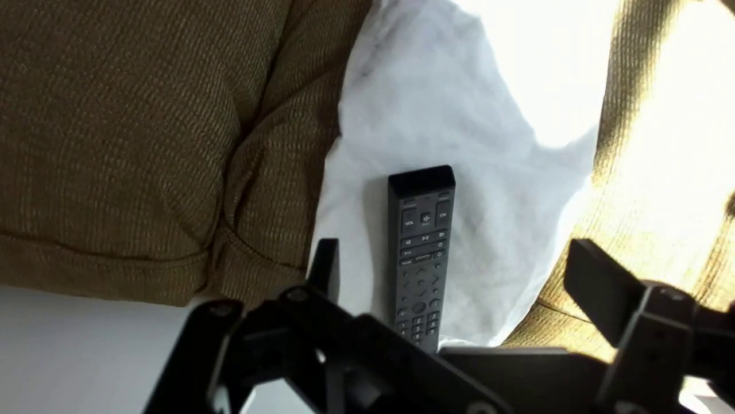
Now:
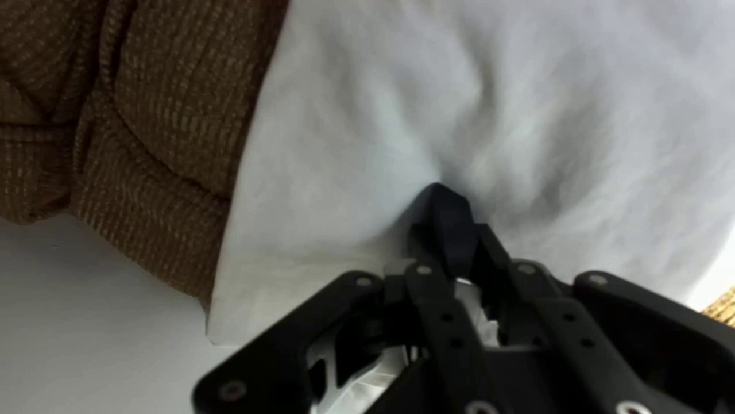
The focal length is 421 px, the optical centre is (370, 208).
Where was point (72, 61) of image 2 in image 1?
[212, 217]
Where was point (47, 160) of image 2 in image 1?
[198, 267]
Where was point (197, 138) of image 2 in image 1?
[289, 241]
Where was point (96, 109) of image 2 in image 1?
[226, 236]
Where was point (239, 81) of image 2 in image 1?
[303, 211]
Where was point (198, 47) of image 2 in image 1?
[282, 202]
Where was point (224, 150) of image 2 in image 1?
[303, 244]
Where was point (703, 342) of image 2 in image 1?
on the gripper
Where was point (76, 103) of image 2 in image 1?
[212, 235]
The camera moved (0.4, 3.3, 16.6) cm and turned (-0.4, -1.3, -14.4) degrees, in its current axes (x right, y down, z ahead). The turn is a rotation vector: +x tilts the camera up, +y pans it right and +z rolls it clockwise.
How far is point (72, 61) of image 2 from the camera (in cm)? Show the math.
Same point in image 1: (212, 217)
Lens distortion: small
With the camera's turn undone = (212, 217) rotated by (0.4, 1.3, 14.4) degrees = (226, 176)
Disparity in x = 226 - 72 = 154 px
Pixels from centre = 226 - 370 = -144 px
Depth = (focal length * move right - pixels from centre * move ahead) / disparity = (421 * 0.4 - (-144) * 16.6) / 154 = (168.4 - (-2390.4)) / 154 = 2558.8 / 154 = 16.6 cm
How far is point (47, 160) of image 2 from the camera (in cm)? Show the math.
Same point in image 1: (198, 267)
Lens distortion: small
With the camera's turn undone = (198, 267) rotated by (0.4, 1.3, 14.4) degrees = (200, 221)
Disparity in x = 200 - 47 = 153 px
Pixels from centre = 200 - 370 = -170 px
Depth = (focal length * move right - pixels from centre * move ahead) / disparity = (421 * 0.4 - (-170) * 16.6) / 153 = (168.4 - (-2822)) / 153 = 2990.4 / 153 = 19.5 cm
